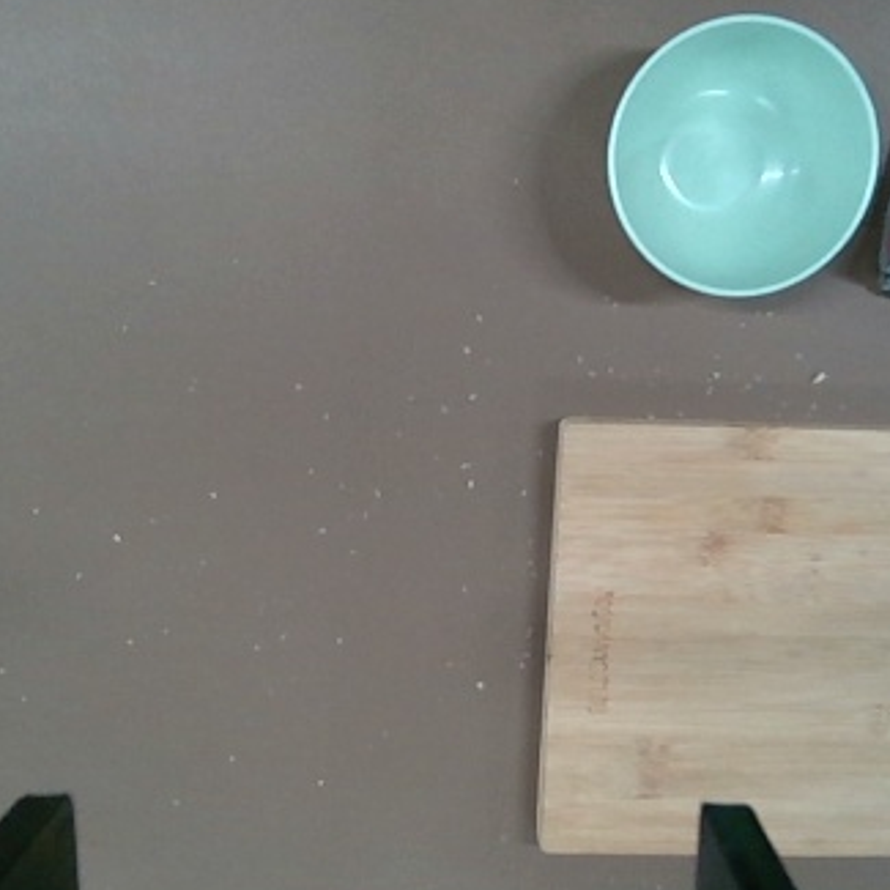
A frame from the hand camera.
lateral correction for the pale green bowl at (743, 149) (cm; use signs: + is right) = 14.4
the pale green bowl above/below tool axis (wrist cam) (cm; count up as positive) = 15.8
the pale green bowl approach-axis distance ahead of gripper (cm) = 35.1
